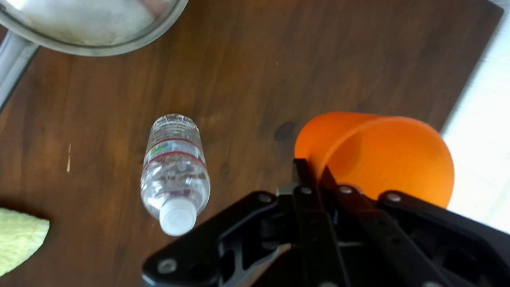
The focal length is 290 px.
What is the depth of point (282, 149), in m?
0.477
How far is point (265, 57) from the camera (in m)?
0.409
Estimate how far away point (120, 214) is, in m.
0.440
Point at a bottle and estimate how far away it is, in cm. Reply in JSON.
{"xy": [175, 175], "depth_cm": 26.0}
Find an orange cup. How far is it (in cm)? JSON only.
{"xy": [390, 155], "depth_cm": 19.1}
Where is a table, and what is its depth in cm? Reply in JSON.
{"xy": [247, 80], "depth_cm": 41.5}
